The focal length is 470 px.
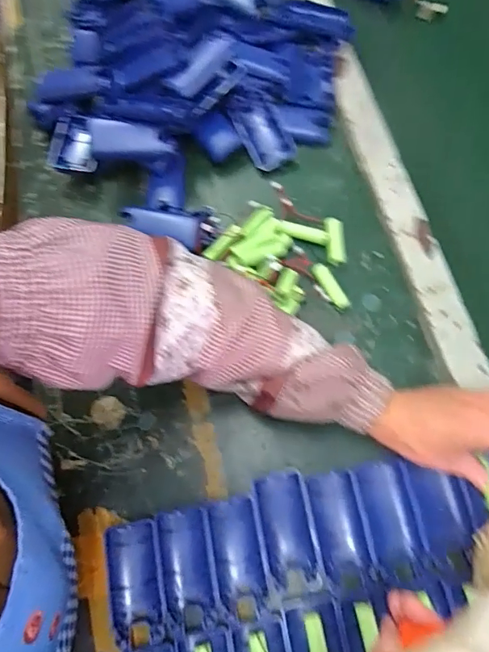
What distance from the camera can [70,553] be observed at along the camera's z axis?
0.35 metres

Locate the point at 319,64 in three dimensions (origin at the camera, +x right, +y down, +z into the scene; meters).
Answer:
(0.095, -0.328, 0.586)

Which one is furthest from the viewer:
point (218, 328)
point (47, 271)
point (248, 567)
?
point (248, 567)

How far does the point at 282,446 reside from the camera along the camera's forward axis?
0.45 meters

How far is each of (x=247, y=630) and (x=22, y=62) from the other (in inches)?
28.45

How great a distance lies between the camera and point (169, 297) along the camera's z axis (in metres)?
0.34

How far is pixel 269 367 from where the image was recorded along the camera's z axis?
36.7 centimetres

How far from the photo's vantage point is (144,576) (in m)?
0.41

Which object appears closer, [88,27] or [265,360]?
[265,360]

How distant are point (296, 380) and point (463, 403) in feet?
0.46

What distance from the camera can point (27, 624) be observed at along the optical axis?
0.26 metres

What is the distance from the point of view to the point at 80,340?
0.30m

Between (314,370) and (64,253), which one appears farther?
(314,370)

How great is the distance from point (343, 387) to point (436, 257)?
0.21 m

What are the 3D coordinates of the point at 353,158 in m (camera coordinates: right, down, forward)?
(0.126, -0.194, 0.540)

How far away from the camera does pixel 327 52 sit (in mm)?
591

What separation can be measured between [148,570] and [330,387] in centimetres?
22.9

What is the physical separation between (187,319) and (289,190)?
0.26 m

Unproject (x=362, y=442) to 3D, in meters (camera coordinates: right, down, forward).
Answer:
(0.110, 0.109, 0.435)

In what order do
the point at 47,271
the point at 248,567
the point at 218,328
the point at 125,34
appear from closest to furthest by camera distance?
1. the point at 47,271
2. the point at 218,328
3. the point at 248,567
4. the point at 125,34

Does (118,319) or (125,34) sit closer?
(118,319)

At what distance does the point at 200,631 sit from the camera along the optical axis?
1.264 feet

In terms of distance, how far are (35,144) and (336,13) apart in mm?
412
